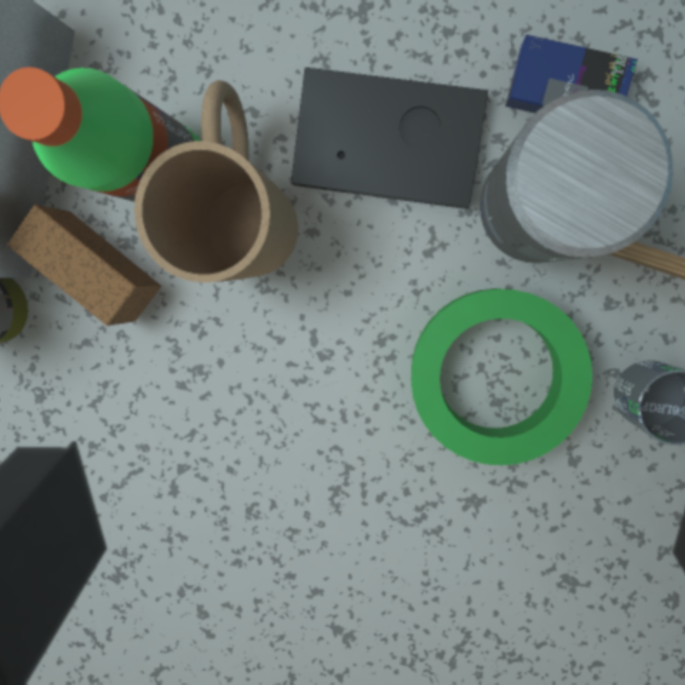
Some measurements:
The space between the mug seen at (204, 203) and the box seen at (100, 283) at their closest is 1.5 inches.
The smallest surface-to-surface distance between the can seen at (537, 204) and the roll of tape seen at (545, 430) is 0.7 inches.
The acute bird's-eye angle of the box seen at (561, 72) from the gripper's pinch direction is 14 degrees.
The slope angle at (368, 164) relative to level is 0 degrees.
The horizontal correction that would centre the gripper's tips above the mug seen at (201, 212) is 4.9 inches.
